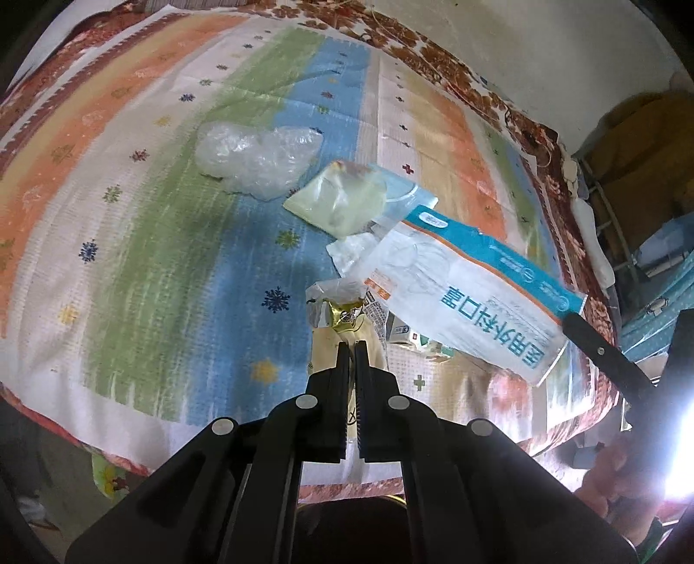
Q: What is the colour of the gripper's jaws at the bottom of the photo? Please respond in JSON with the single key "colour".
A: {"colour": "black"}
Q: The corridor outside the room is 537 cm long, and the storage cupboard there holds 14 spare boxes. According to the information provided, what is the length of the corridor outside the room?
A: It is 537 cm.
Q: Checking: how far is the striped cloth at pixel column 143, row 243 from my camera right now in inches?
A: 6.9
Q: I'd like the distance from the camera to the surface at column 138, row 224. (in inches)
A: 6.9
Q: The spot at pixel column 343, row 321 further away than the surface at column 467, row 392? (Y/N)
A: N
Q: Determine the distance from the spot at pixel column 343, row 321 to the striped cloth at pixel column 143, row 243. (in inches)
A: 7.3
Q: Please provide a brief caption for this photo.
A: Gripper among wrappers on a striped cloth
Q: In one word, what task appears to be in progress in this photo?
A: Grasping
